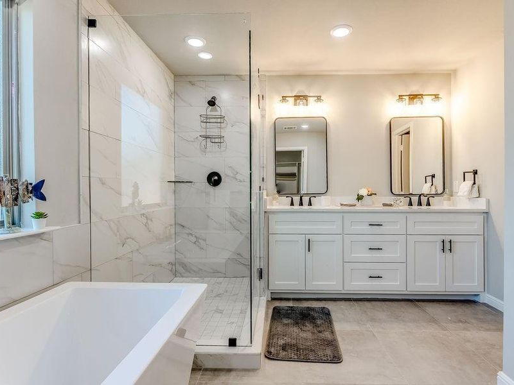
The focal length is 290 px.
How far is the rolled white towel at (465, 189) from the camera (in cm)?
289.8
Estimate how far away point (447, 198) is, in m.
3.231
